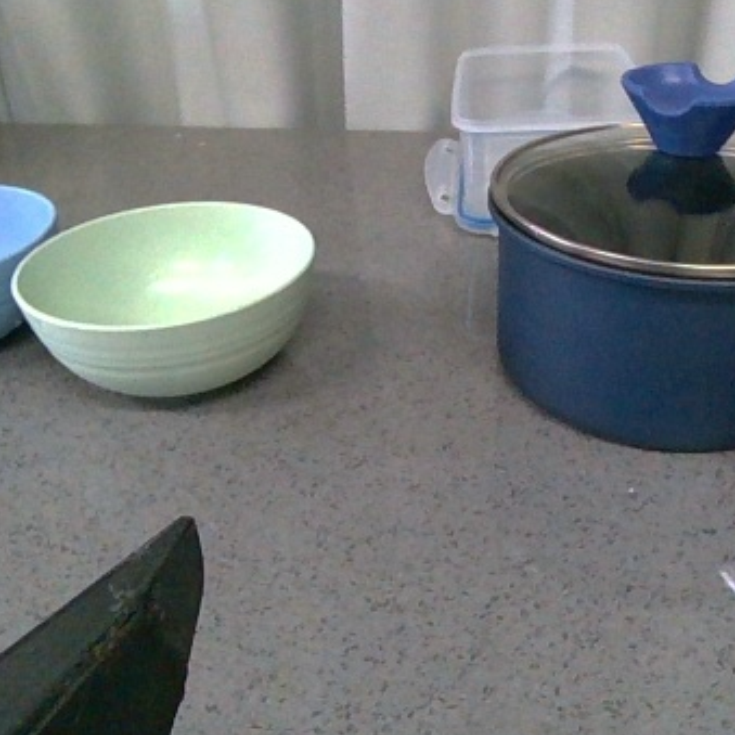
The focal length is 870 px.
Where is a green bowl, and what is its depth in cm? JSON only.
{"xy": [168, 300], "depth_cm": 44.9}
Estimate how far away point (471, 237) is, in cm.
55.1
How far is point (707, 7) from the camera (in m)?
0.696
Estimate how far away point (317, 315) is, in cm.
46.2
